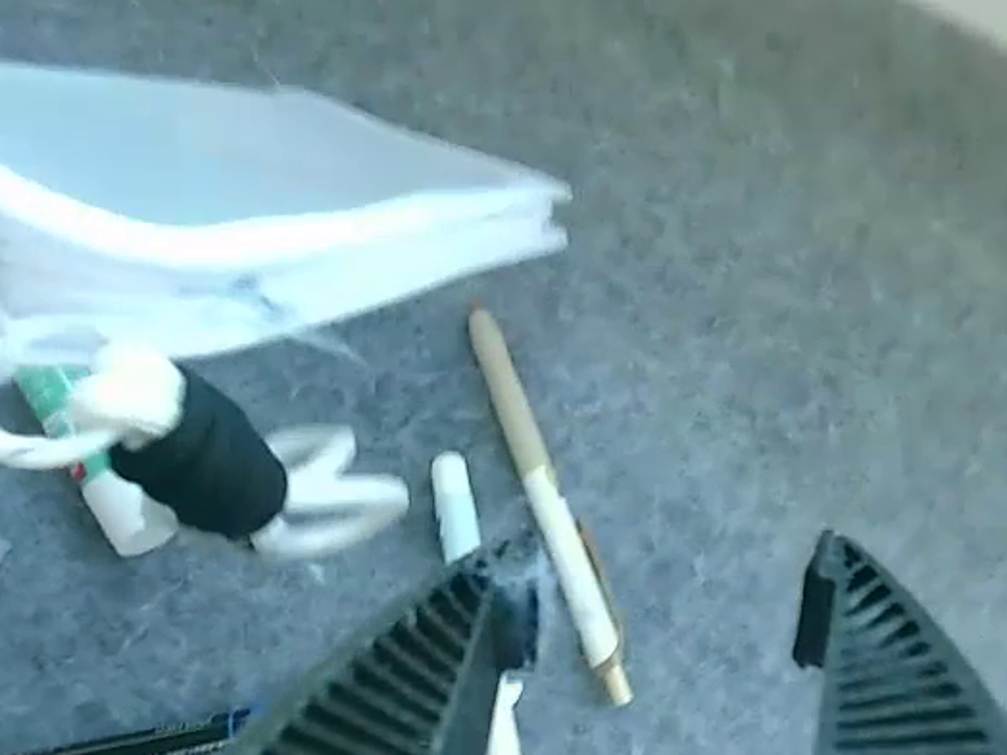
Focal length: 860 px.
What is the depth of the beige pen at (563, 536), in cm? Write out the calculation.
Real size ≈ 13.9 cm
Edges: (479, 309), (625, 703)
Size in the image = √((625 - 479)² + (703 - 309)²) = 420 px
Depth = focal length × real size / size in the image = 860 × 13.9 / 420 = 28.5 cm
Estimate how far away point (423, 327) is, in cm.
30.2
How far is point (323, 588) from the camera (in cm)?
26.3
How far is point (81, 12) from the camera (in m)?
0.332
